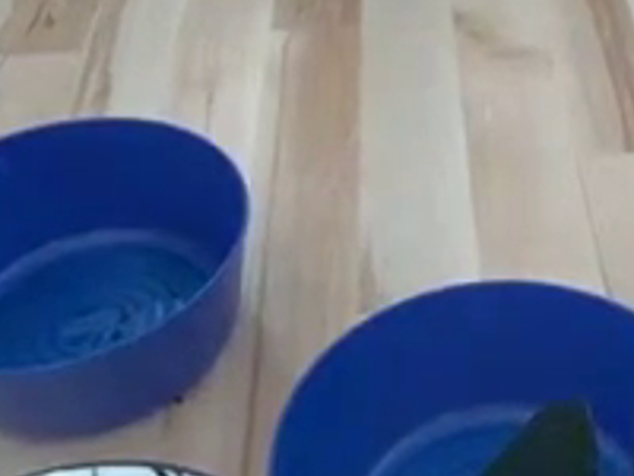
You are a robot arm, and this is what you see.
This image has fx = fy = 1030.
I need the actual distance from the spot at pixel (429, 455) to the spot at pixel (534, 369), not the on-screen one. roughly 1.7 in
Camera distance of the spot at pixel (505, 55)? 19.5 in.
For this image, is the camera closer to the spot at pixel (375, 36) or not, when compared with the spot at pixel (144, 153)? No
